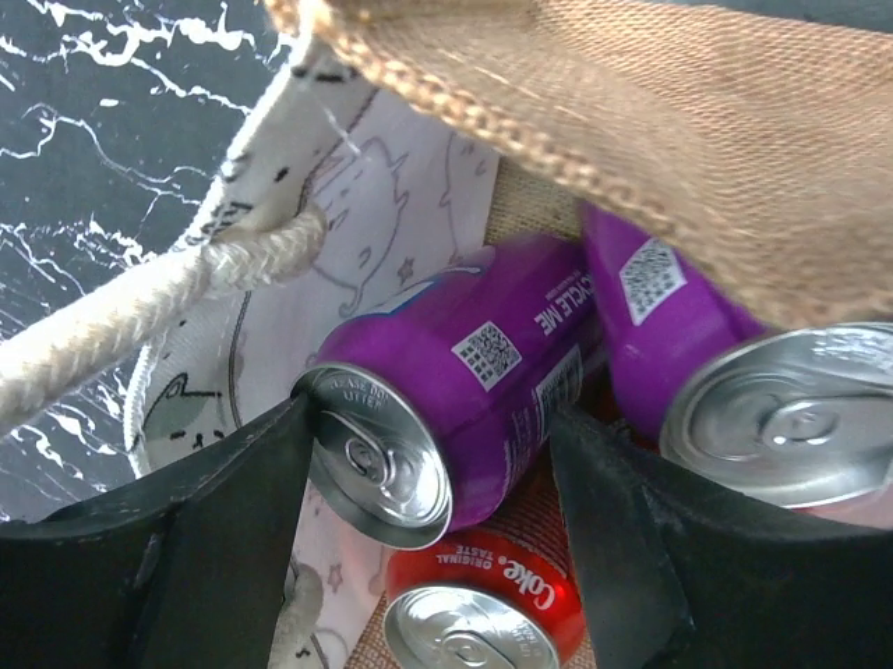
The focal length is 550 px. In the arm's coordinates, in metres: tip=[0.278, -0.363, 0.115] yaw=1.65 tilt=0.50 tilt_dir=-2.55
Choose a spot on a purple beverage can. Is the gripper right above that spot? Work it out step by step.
Purple beverage can: pixel (436, 389)
Where the gripper would land: (429, 407)
Gap right in the image ≈ 0.005 m
Gap up in the image ≈ 0.015 m
Image right, in the arm's axes = (cos(yaw), sin(yaw)) = (cos(1.65), sin(1.65)) = (-0.079, 0.997)
Image up, in the arm's axes = (-sin(yaw), cos(yaw)) = (-0.997, -0.079)
Move = gap right · image right + gap up · image up = 0.005 · (-0.079, 0.997) + 0.015 · (-0.997, -0.079) = (-0.015, 0.004) m
Target = tip + move = (0.278, -0.363) + (-0.015, 0.004) = (0.263, -0.359) m
Length of the move = √((-0.015)² + 0.004²) = 0.016 m
Lined up (within 0.02 m)? 0.016 < 0.02, so yes
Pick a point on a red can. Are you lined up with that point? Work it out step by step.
Red can: pixel (489, 598)
Where the gripper would land: (429, 407)
Gap right in the image ≈ 0.021 m
Gap up in the image ≈ -0.050 m
Image right, in the arm's axes = (cos(yaw), sin(yaw)) = (cos(1.65), sin(1.65)) = (-0.079, 0.997)
Image up, in the arm's axes = (-sin(yaw), cos(yaw)) = (-0.997, -0.079)
Move = gap right · image right + gap up · image up = 0.021 · (-0.079, 0.997) + (-0.050) · (-0.997, -0.079) = (0.048, 0.025) m
Target = tip + move = (0.278, -0.363) + (0.048, 0.025) = (0.326, -0.338) m
Length of the move = √(0.048² + 0.025²) = 0.054 m
Lined up (within 0.02 m)? 0.054 ≥ 0.02, so no
